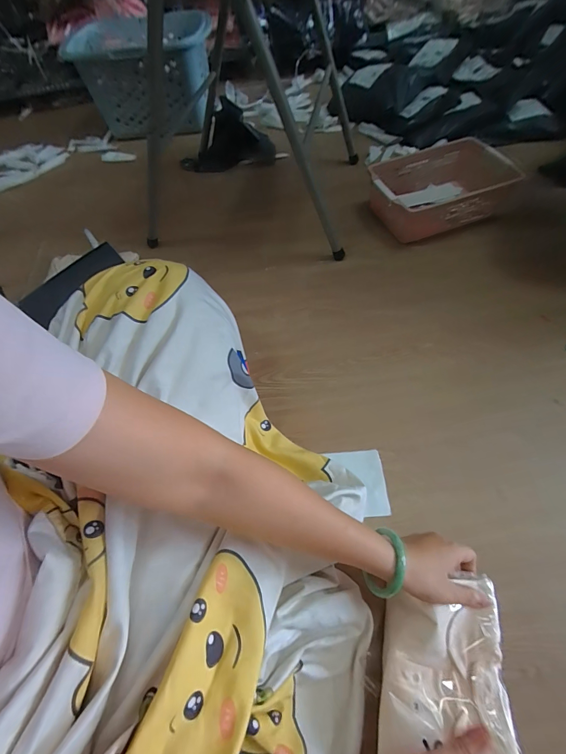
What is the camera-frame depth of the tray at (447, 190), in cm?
79.2
